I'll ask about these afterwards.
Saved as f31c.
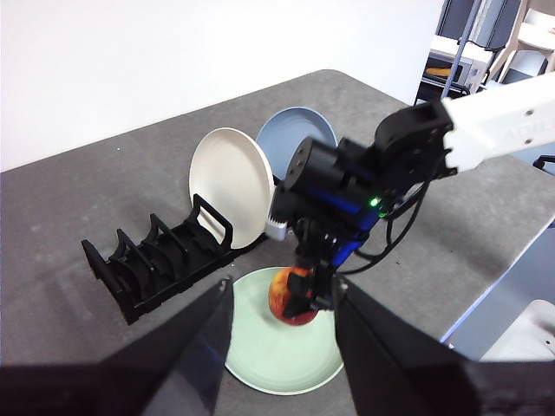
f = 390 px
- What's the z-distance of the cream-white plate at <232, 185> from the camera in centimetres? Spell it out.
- sixty-seven centimetres
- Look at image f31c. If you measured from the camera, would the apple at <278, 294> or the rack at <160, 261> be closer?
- the apple
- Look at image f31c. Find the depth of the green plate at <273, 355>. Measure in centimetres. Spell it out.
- fifty-four centimetres
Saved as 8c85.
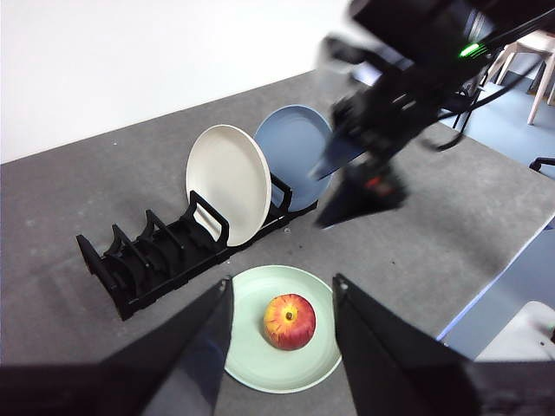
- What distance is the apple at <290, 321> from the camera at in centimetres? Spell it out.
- fifty-one centimetres
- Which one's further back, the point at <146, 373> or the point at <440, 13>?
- the point at <440, 13>
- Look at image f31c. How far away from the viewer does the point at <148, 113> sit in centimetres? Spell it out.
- ninety-four centimetres
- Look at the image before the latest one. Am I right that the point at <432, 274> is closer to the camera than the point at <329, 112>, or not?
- yes
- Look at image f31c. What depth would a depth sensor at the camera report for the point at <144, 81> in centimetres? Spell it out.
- eighty-nine centimetres
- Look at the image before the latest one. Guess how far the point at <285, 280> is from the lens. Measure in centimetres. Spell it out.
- fifty-three centimetres
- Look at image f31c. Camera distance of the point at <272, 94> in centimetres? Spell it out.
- one hundred eleven centimetres
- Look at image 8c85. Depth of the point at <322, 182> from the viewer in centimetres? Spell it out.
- seventy centimetres
